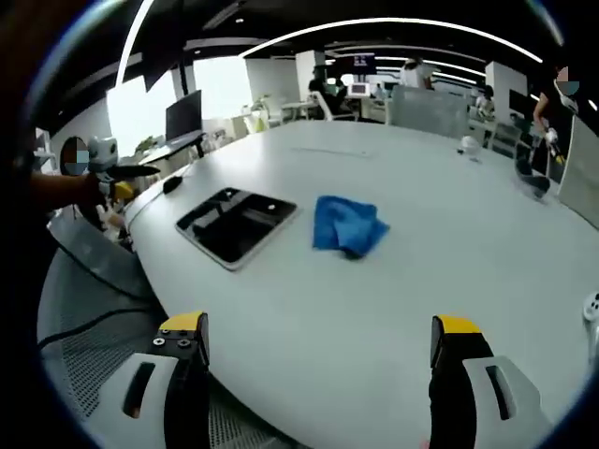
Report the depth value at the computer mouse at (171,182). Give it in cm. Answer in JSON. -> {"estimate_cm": 53.2}
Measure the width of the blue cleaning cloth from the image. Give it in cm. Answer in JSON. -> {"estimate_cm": 10.4}
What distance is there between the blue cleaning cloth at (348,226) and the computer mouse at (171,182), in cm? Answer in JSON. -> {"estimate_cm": 60.4}
